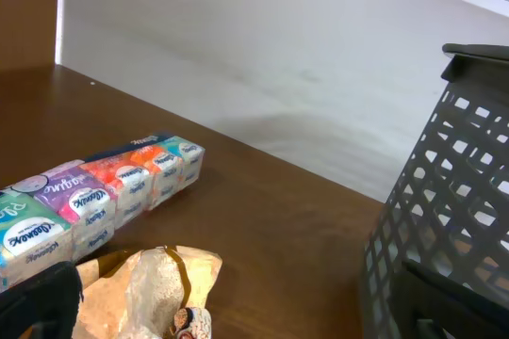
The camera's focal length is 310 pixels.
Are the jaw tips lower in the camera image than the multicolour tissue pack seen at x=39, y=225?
yes

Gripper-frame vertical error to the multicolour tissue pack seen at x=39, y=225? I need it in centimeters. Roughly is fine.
down: 6

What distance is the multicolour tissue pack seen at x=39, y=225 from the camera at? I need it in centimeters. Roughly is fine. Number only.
23

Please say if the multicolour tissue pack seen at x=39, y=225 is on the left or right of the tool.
left

